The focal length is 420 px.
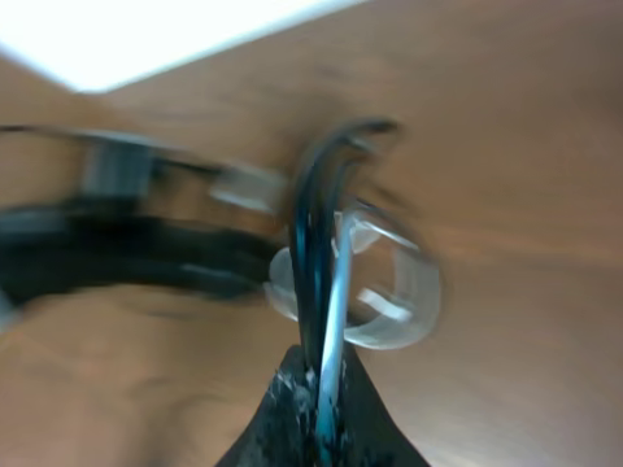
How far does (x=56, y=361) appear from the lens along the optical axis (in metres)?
0.725

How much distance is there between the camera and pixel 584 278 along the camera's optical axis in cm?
31.8

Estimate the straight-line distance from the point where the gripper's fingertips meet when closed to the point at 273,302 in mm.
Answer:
391

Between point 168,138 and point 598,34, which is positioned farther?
point 168,138

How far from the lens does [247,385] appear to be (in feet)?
1.554

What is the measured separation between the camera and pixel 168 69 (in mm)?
778

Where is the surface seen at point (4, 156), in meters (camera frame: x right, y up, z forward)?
(-0.648, 0.163, 0.878)

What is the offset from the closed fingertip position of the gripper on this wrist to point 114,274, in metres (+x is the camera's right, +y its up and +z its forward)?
(-0.154, 0.002, 0.235)

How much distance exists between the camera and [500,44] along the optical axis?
409 millimetres

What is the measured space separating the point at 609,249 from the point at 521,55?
0.200 metres

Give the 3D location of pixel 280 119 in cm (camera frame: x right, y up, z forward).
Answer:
(-4.1, 15.2, 56.1)

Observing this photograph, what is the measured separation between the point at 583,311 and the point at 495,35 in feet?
0.906

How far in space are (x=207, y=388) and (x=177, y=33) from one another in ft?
1.868

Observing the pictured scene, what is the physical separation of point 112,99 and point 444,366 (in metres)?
0.844

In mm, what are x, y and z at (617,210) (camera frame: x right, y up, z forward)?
(232, 17, 318)

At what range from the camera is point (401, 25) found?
0.487 m

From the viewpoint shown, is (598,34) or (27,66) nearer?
(598,34)

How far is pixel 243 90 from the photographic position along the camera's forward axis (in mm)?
627

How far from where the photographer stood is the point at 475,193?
1.258ft

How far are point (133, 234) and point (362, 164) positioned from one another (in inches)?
9.82

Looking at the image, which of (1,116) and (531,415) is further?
(1,116)

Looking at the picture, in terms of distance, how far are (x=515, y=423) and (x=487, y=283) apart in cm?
10.9

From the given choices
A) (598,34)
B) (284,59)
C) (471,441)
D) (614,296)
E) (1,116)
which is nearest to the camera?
(614,296)

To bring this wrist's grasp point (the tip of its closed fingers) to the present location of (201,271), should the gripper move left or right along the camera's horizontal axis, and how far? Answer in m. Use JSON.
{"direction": "left", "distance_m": 0.095}

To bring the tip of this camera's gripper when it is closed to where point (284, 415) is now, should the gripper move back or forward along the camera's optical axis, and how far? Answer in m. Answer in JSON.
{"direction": "back", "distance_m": 0.031}

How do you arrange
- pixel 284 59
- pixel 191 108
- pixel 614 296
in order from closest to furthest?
pixel 614 296 → pixel 284 59 → pixel 191 108

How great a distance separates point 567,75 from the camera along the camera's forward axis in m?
0.365
